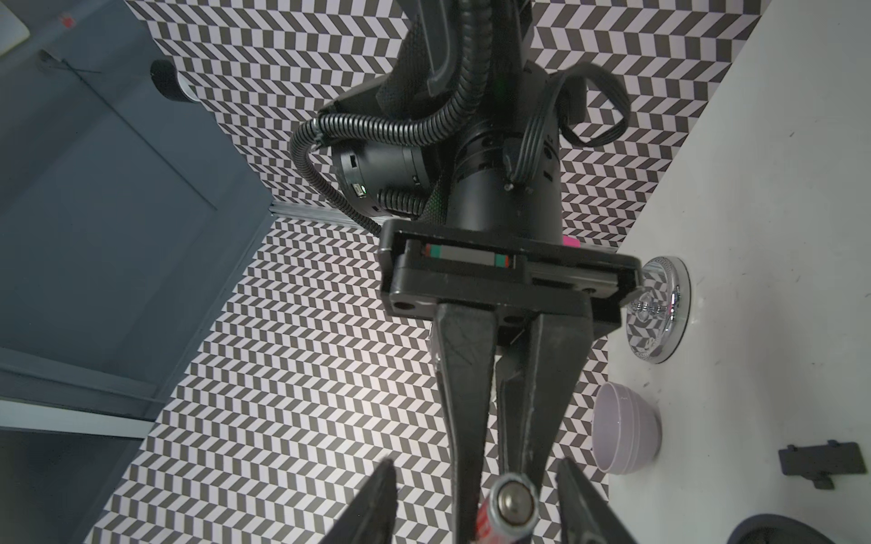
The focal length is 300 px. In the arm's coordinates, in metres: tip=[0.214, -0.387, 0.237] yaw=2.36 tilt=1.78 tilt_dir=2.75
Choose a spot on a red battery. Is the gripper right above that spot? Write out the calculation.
Red battery: at (509, 508)
Spot straight below the gripper: (465, 460)
Gap right in the picture ≈ -0.008 m (as if seen from straight overhead; perspective puts the point's pixel right of the landing spot)
Gap up in the picture ≈ 0.001 m
Picture right, in the arm's axes = (cos(yaw), sin(yaw)) = (cos(2.36), sin(2.36)) = (-0.710, 0.704)
Picture up, in the arm's axes = (-sin(yaw), cos(yaw)) = (-0.704, -0.710)
Move = gap right × picture right + gap up × picture up = -0.008 × (-0.710, 0.704) + 0.001 × (-0.704, -0.710) = (0.005, -0.006) m
Target = tip + move = (0.214, -0.387) + (0.005, -0.006) = (0.219, -0.393) m
Distance to move = √(0.005² + (-0.006)²) = 0.008 m
Lined up (within 0.02 m)? 0.008 < 0.02, so yes
